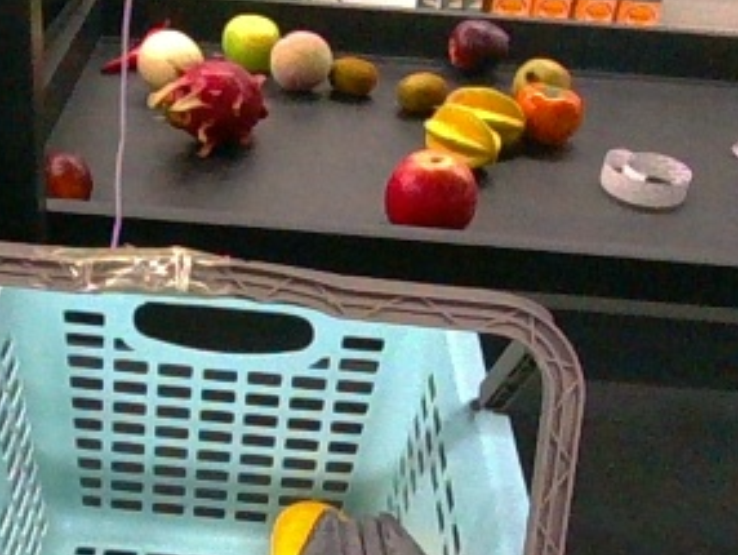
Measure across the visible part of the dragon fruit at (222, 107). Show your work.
Real size ≈ 10.9 cm
Endpoints: (186, 70), (250, 137)
Apparent size = sqrt((250 - 186)^2 + (137 - 70)^2) = 93 px
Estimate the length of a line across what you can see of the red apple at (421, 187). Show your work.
Real size ≈ 9.1 cm
Endpoints: (388, 185), (476, 192)
Apparent size = sqrt((476 - 388)^2 + (192 - 185)^2) = 88 px
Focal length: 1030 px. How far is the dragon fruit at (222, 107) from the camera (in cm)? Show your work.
Depth = focal length * real size / apparent size = 1030 * 10.9 / 93 = 120.7 cm
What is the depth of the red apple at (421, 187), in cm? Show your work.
Depth = focal length * real size / apparent size = 1030 * 9.1 / 88 = 106.5 cm
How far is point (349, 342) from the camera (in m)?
0.639
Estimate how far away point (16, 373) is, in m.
0.620
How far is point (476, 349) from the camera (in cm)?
57.3
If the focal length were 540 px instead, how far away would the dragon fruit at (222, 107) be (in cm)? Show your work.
Depth = focal length * real size / apparent size = 540 * 10.9 / 93 = 63.3 cm
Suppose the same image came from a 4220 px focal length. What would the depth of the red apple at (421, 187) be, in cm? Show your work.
Depth = focal length * real size / apparent size = 4220 * 9.1 / 88 = 436.4 cm
